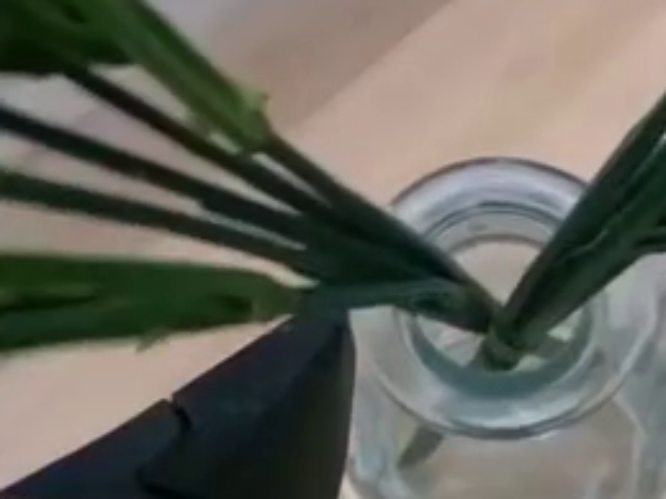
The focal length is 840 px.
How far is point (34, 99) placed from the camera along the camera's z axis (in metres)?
0.258

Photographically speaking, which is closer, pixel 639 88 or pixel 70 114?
pixel 639 88

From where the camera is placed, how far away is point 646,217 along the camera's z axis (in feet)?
0.280

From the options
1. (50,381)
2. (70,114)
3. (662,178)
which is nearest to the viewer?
(662,178)

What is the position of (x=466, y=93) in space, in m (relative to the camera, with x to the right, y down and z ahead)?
(0.038, -0.043, 0.228)

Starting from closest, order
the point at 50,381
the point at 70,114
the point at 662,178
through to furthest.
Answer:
the point at 662,178
the point at 50,381
the point at 70,114

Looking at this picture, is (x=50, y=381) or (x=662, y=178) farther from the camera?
(x=50, y=381)

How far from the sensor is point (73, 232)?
0.238 m

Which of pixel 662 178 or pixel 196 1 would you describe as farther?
pixel 196 1

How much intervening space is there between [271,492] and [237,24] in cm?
20.1

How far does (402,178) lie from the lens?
221mm

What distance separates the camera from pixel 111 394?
0.213 meters

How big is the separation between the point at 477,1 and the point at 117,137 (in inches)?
4.44

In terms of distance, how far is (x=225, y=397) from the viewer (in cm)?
7.8

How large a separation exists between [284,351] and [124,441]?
0.073ft

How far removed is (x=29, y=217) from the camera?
24.2cm

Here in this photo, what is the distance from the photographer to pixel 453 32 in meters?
0.238

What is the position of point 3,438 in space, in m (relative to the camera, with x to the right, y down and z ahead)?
(-0.078, 0.045, 0.214)

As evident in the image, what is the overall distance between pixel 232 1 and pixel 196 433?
21.0cm

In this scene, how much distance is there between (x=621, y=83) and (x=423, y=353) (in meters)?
0.129

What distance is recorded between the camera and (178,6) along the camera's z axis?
0.860ft

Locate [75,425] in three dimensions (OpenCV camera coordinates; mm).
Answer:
(-61, 42, 211)

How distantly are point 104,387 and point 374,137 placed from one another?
0.307 feet
